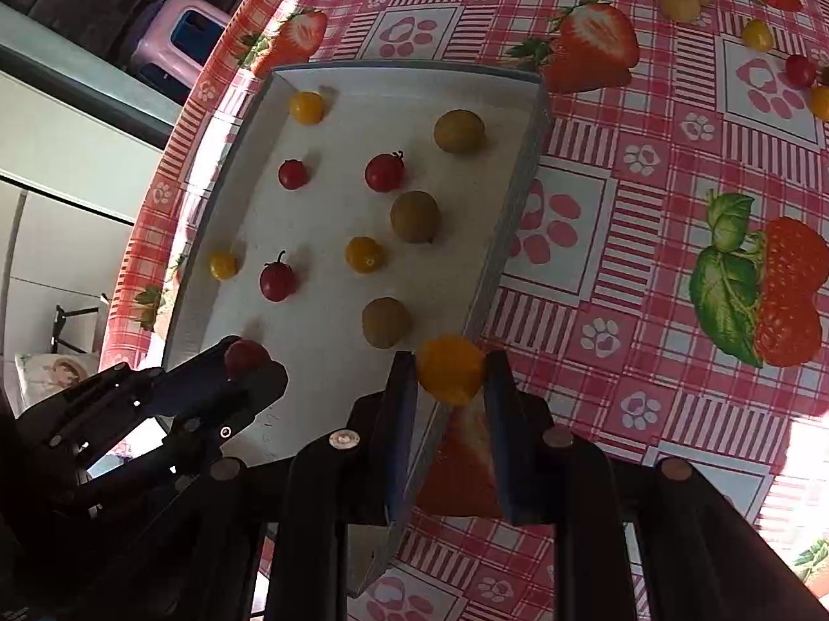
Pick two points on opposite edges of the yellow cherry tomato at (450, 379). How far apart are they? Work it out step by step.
Physical span ≈ 2.1 cm
Endpoints: (450, 336), (450, 403)
Apparent span = 403 − 336 = 67 px
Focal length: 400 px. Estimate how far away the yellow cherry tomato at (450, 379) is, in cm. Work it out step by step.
Depth = focal length × physical span / apparent span = 400 × 2.1 / 67 = 12.5 cm
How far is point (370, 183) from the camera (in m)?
0.22
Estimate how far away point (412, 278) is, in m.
0.21
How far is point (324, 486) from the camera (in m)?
0.07
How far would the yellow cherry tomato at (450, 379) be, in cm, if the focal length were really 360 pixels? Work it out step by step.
Depth = focal length × physical span / apparent span = 360 × 2.1 / 67 = 11.3 cm
